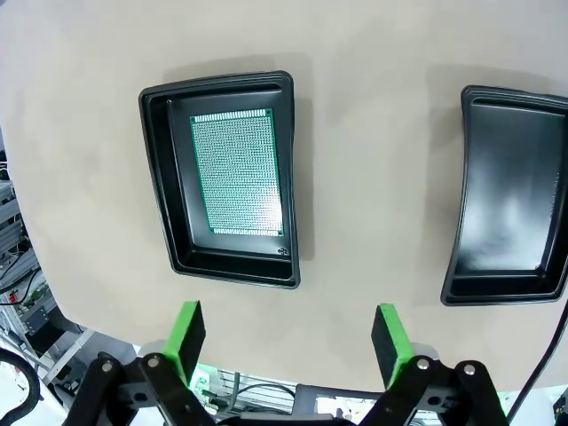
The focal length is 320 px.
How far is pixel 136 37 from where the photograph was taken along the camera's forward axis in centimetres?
25.1

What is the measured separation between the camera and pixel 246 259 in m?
0.323

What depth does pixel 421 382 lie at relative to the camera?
8.3 cm

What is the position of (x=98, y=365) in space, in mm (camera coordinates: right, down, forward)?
(-64, 49, 88)

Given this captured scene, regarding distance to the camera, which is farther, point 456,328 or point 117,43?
point 456,328

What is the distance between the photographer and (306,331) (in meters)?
0.352

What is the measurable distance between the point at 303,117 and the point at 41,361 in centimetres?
264.2

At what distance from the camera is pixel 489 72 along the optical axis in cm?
19.8

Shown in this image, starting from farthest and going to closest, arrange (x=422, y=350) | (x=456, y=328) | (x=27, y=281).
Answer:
1. (x=27, y=281)
2. (x=456, y=328)
3. (x=422, y=350)

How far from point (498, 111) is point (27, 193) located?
0.610 meters

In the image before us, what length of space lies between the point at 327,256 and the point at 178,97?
0.206 m

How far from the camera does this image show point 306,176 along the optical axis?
0.276m

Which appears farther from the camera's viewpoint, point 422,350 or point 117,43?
point 117,43

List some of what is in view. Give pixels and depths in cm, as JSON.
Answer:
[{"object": "empty ESD tray", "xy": [509, 205], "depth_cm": 23.6}, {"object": "BCB", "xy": [235, 172], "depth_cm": 28.8}]

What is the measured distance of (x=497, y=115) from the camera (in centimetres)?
20.8

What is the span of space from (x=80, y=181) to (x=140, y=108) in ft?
0.553

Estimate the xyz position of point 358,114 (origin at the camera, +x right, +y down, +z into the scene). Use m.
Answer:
(0.060, -0.087, 0.242)

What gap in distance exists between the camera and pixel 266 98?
0.825 feet
